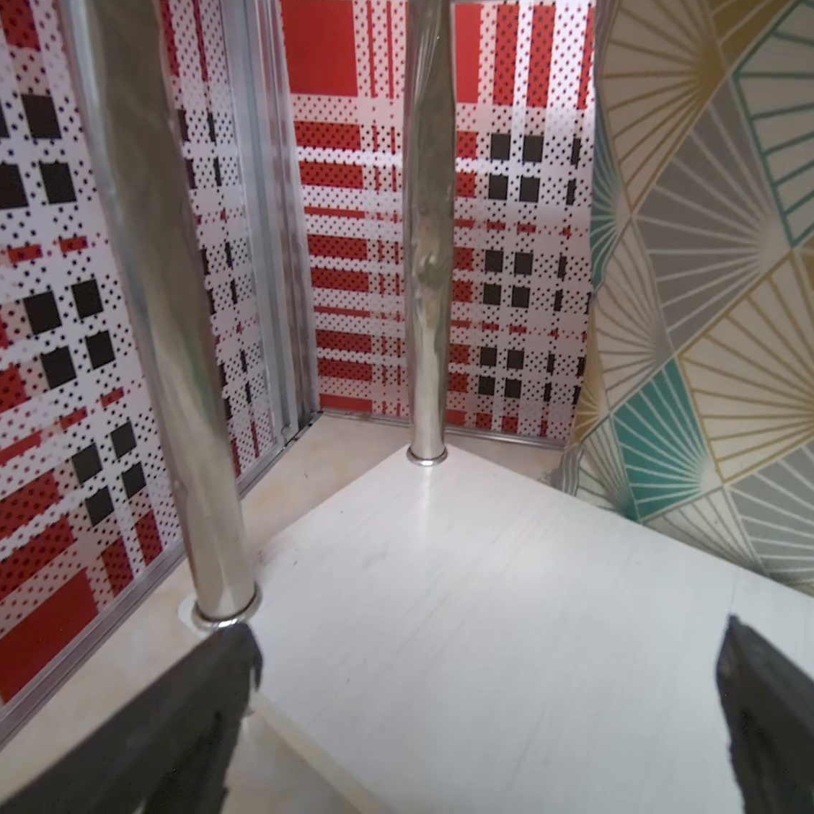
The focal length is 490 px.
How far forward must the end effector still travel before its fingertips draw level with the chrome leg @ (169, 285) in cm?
10.5 centimeters
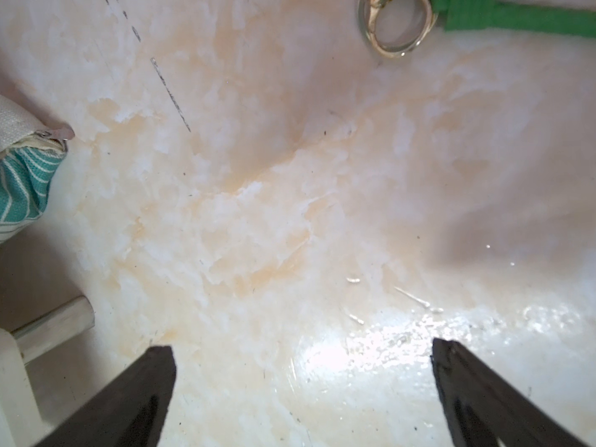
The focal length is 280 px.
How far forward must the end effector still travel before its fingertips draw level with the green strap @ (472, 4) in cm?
5.0 centimeters
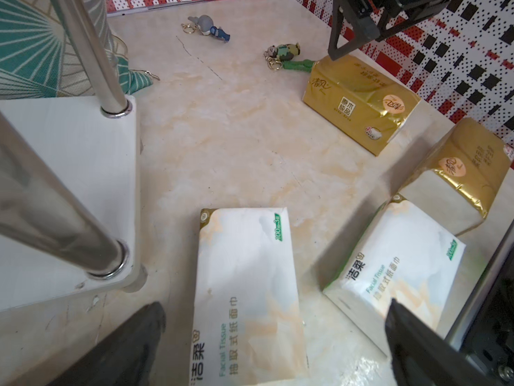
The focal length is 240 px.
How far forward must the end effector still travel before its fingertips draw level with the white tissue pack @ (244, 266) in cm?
8.6 centimeters
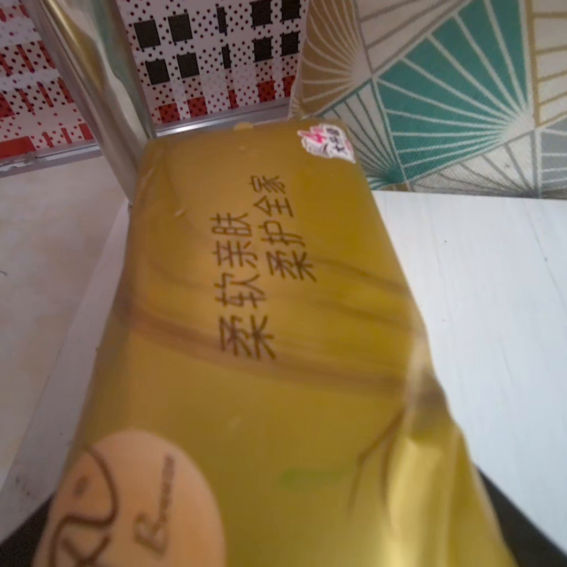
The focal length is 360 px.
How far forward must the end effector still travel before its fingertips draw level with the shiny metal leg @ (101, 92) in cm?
9.5 centimeters
